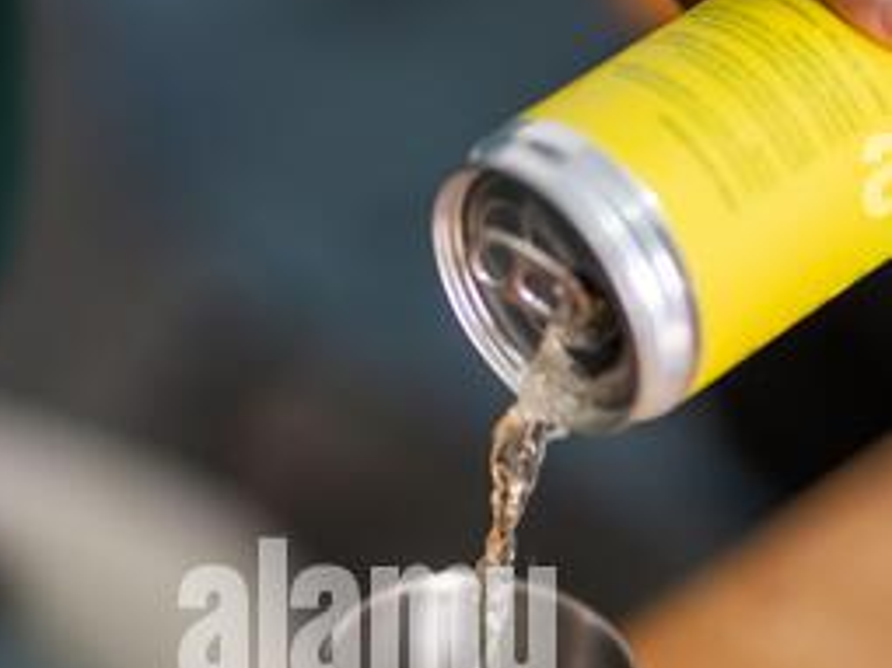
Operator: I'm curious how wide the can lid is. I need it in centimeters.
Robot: 4.5 cm
